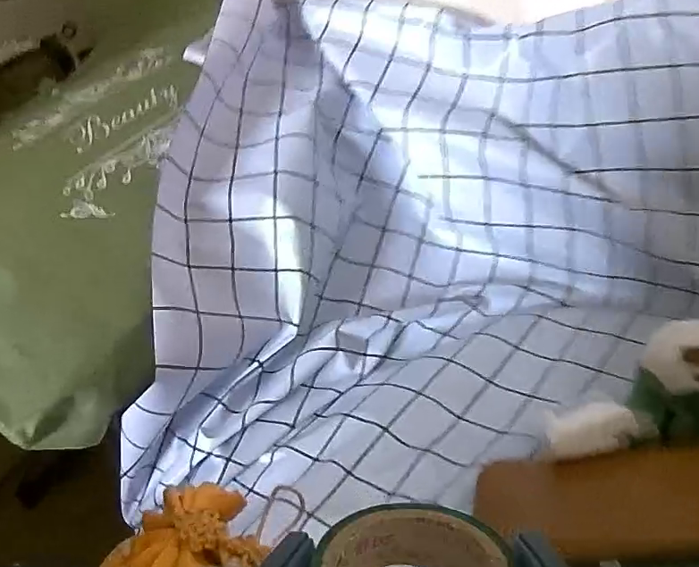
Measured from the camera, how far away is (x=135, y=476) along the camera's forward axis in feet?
1.598

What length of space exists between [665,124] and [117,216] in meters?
0.408

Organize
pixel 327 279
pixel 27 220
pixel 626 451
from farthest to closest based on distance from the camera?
pixel 327 279 → pixel 27 220 → pixel 626 451

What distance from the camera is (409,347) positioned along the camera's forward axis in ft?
1.746

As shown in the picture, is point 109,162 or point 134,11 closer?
point 109,162

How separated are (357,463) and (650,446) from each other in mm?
188

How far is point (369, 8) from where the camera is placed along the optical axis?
0.581m

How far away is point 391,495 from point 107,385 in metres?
0.203

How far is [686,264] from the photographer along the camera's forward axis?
0.468 m

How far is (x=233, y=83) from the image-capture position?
1.832 feet

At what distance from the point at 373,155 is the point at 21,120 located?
315 mm

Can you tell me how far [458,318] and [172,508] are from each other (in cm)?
35.4

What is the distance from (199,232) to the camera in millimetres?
492

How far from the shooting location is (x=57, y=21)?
853mm

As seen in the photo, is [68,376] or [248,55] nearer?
[68,376]

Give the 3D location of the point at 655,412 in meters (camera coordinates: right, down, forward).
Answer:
(0.175, 0.071, 0.348)

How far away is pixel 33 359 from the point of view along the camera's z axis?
1.364 ft

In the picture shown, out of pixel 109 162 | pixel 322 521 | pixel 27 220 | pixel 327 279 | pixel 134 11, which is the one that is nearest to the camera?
pixel 322 521

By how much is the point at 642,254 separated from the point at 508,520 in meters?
0.261

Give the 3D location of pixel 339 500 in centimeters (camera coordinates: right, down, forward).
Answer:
(-0.8, 13.6, 40.5)

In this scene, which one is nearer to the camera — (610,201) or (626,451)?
(626,451)

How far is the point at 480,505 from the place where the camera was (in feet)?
1.148

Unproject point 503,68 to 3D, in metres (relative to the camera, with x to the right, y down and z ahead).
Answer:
(0.126, -0.186, 0.538)
